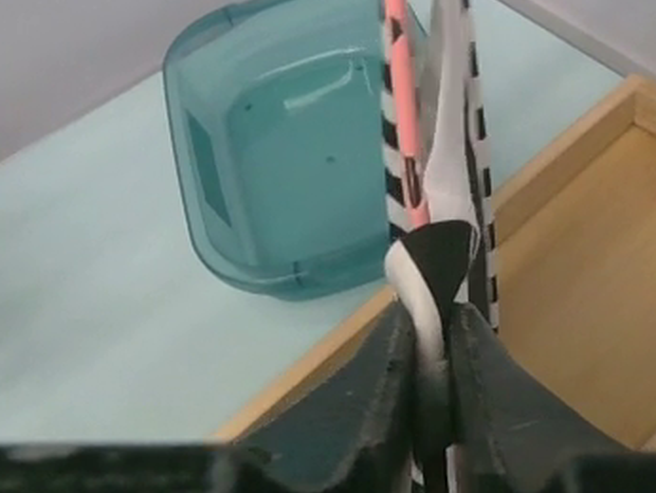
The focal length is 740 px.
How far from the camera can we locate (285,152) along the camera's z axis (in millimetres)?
763

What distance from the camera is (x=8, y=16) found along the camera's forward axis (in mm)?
851

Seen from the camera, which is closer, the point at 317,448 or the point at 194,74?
the point at 317,448

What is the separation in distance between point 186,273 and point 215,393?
0.13 m

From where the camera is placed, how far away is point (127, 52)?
3.113 ft

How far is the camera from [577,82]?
2.363 feet

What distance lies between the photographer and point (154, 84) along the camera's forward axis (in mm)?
881

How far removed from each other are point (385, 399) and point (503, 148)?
2.069 ft

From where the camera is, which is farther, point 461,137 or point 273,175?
point 273,175

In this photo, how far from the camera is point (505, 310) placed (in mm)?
590

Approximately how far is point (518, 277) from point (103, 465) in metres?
0.59

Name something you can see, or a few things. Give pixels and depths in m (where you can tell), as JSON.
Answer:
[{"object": "hanger", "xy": [393, 16]}, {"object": "fabric", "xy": [435, 196], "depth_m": 0.152}]

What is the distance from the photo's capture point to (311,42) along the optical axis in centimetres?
81.6

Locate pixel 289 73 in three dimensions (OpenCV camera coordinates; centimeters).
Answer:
(-4.1, -19.0, 82.3)

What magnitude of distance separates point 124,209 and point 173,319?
0.512 ft

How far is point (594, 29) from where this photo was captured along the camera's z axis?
2.476 feet

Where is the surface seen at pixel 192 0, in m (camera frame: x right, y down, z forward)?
(-0.166, -0.307, 0.949)

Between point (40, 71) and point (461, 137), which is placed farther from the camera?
point (40, 71)
